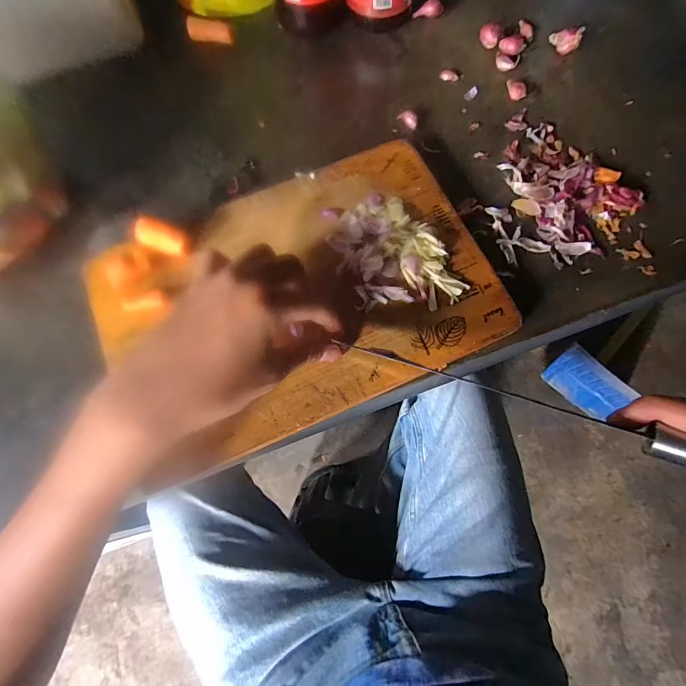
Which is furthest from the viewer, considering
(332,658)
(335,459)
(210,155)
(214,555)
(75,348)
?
(335,459)

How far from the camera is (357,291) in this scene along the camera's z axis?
290 mm

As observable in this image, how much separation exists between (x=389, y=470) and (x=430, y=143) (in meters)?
0.499

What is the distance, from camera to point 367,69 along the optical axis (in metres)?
0.385

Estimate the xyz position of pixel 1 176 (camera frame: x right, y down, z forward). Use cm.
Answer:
(-25.2, -12.3, 28.1)

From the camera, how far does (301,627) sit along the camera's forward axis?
42.6cm

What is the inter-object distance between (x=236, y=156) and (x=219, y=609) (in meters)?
0.492

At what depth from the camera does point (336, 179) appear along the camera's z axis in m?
0.326

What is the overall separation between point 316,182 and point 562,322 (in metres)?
0.232

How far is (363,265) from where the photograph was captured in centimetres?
29.1

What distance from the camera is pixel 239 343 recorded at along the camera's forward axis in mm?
203

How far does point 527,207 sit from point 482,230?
0.046 m

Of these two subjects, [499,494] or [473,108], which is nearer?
[473,108]

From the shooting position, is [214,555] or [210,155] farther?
[214,555]

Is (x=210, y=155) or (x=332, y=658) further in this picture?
(x=332, y=658)

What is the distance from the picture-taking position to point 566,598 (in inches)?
36.05

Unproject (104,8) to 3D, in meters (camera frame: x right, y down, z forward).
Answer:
(-0.225, -0.316, 0.359)

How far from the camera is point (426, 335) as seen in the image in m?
0.282

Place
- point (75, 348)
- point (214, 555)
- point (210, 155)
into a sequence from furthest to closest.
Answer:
point (214, 555), point (210, 155), point (75, 348)

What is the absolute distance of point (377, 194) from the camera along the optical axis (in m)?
0.320

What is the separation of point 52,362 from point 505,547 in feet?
1.645

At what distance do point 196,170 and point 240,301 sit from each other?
210mm

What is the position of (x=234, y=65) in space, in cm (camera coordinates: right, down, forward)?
(-11.2, -28.5, 39.0)
